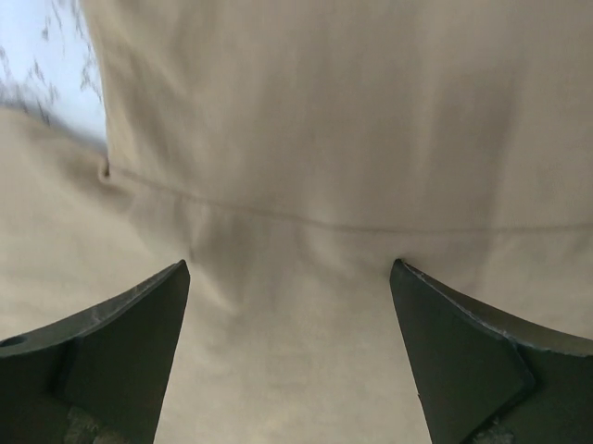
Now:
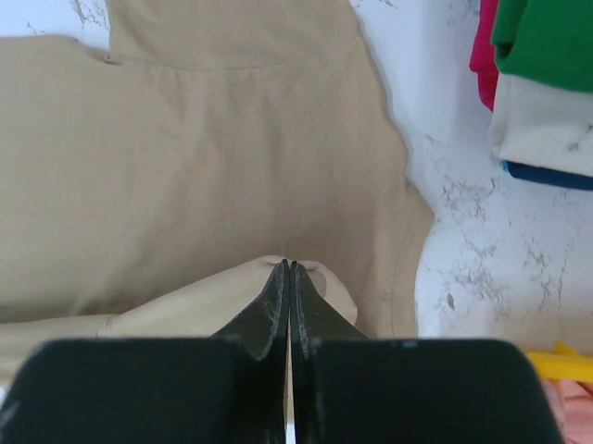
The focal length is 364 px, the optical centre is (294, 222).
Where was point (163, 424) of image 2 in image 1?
on the gripper
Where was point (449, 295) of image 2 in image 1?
out of view
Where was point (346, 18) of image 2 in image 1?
out of view
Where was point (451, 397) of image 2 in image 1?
on the gripper
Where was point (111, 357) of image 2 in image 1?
on the gripper
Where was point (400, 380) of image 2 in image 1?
on the gripper
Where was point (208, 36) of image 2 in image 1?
out of view
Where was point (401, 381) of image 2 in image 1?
on the gripper
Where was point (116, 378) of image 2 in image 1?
on the gripper
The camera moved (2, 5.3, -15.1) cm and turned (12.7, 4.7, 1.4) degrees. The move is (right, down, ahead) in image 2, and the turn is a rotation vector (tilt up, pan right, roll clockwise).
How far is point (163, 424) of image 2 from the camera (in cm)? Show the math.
Same point in image 1: it moves with the camera, so can't triangulate
Estimated depth ≈ 3.0 cm
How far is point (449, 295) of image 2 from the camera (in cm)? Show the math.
Same point in image 1: out of view, so can't triangulate
Estimated depth ≈ 28.6 cm
